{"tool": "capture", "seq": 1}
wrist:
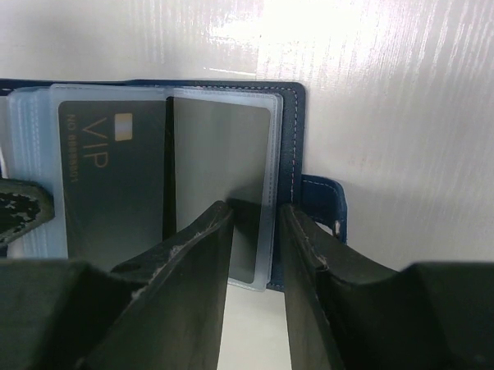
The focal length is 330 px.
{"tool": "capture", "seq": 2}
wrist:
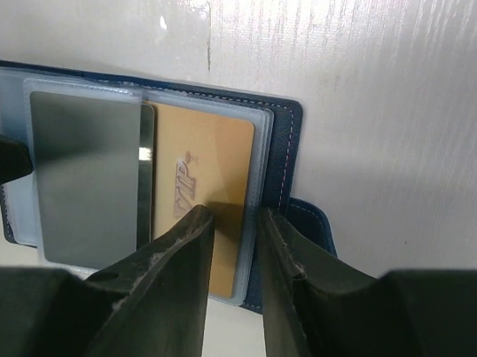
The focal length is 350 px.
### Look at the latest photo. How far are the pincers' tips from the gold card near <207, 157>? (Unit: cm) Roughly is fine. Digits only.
3

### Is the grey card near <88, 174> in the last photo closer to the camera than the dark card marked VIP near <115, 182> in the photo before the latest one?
No

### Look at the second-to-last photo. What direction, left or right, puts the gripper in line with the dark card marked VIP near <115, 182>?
left

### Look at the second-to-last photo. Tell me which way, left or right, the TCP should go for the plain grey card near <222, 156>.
left

